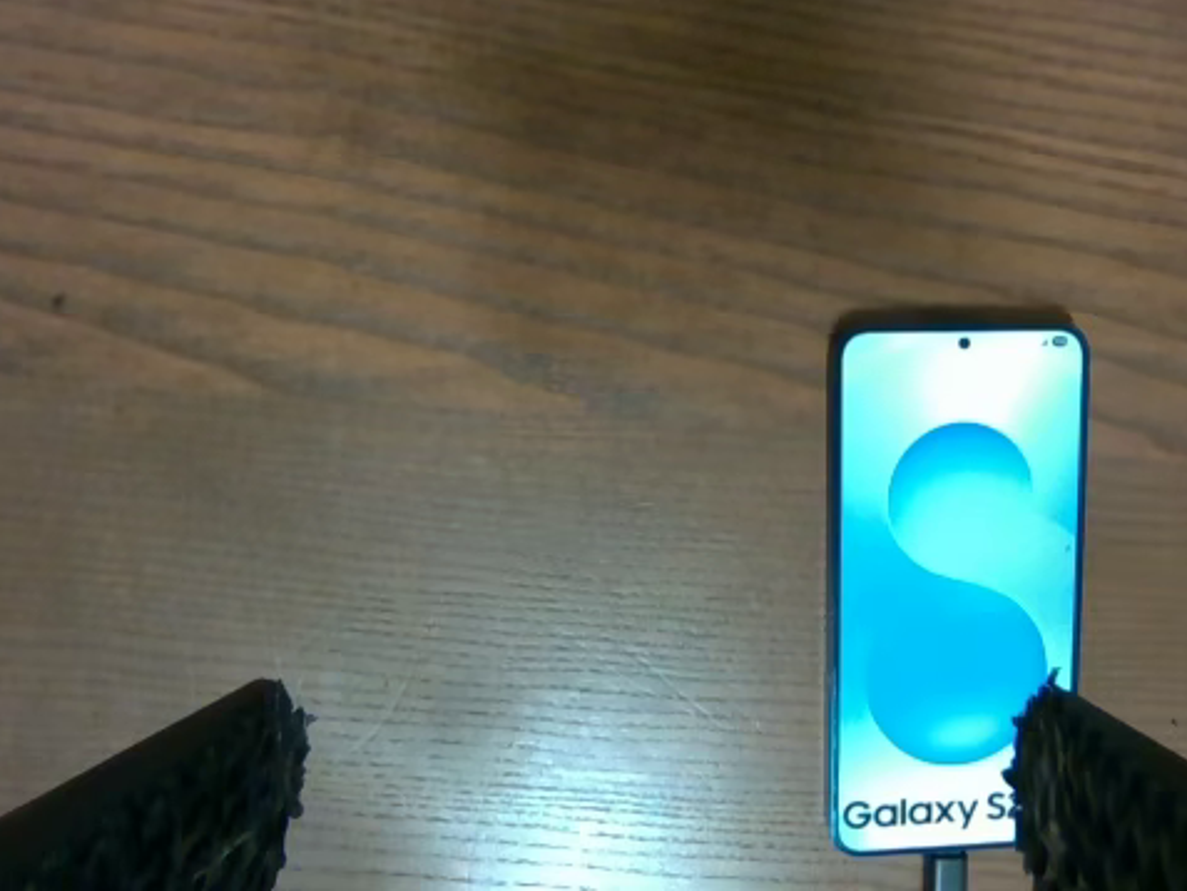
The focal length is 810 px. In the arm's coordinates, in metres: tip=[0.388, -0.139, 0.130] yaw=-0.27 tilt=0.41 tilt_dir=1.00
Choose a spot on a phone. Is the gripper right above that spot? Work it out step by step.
Phone: at (961, 389)
Where the gripper would land: (599, 533)
Error right in the image ≈ 0.101 m
Error up in the image ≈ 0.043 m
Image right, in the arm's axes = (cos(yaw), sin(yaw)) = (cos(-0.27), sin(-0.27)) = (0.964, -0.267)
Image up, in the arm's axes = (-sin(yaw), cos(yaw)) = (0.267, 0.964)
Move = error right * image right + error up * image up = 0.101 * (0.964, -0.267) + 0.043 * (0.267, 0.964) = (0.109, 0.014) m
Goal = tip + move = (0.388, -0.139) + (0.109, 0.014) = (0.497, -0.125) m
Distance to move = sqrt(0.109^2 + 0.014^2) = 0.110 m
Lined up (within 0.02 m)? 0.110 >= 0.02, so no
